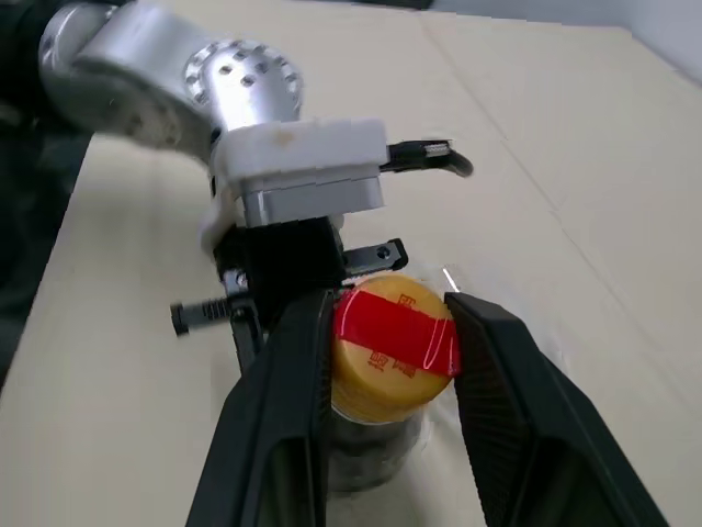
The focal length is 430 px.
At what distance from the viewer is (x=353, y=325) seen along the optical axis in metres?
0.09

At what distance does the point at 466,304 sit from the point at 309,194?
5.9cm

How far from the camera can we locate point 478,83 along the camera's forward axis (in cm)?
49.9

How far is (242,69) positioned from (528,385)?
176 mm

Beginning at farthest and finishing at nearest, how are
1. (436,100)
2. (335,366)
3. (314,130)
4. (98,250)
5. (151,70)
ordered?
(436,100)
(98,250)
(151,70)
(314,130)
(335,366)

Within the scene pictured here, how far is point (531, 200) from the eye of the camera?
1.259 ft

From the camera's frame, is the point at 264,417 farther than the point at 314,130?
No

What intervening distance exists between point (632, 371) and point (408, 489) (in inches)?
7.01

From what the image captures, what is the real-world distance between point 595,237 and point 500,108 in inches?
7.33

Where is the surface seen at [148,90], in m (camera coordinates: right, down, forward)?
(-0.086, -0.074, 0.185)

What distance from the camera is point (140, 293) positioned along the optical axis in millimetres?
266

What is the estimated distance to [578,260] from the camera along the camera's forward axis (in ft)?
1.13

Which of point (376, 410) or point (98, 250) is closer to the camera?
point (376, 410)

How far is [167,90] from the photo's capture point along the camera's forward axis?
18.3cm

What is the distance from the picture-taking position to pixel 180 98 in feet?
0.60

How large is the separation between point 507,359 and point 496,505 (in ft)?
0.08

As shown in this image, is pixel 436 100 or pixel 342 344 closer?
pixel 342 344

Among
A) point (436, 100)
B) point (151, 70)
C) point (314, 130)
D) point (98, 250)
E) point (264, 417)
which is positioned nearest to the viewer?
point (264, 417)

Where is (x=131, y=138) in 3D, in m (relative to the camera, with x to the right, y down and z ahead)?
(-0.110, -0.063, 0.219)

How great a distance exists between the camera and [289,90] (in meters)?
0.20

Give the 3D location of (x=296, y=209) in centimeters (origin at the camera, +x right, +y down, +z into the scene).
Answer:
(-1.4, -1.5, 12.3)

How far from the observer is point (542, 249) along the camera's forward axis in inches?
13.66
